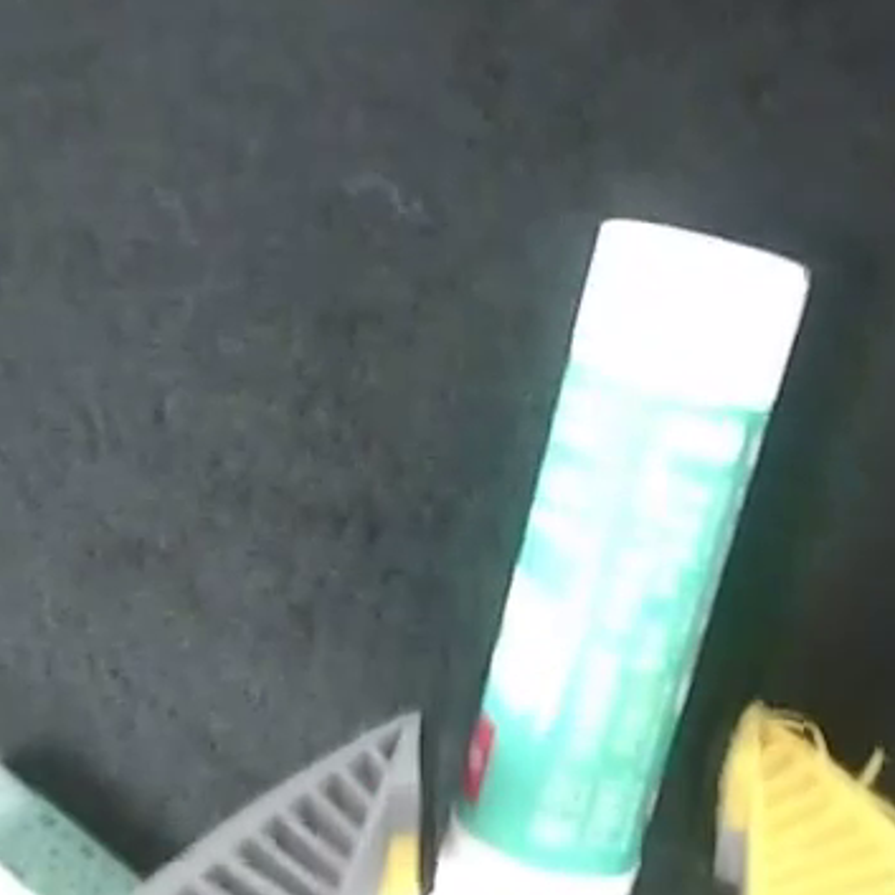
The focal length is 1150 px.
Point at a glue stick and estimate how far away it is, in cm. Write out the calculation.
Location: (637, 564)
Opposite edges: (501, 622), (692, 674)
Size in pixels = √((692 − 501)² + (674 − 622)²) = 198 px
Physical size ≈ 2.2 cm
Depth = focal length × physical size ÷ size in pixels = 1150 × 2.2 ÷ 198 = 12.8 cm
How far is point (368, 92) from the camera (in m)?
0.136
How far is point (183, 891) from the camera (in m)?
0.100
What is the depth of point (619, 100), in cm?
12.8
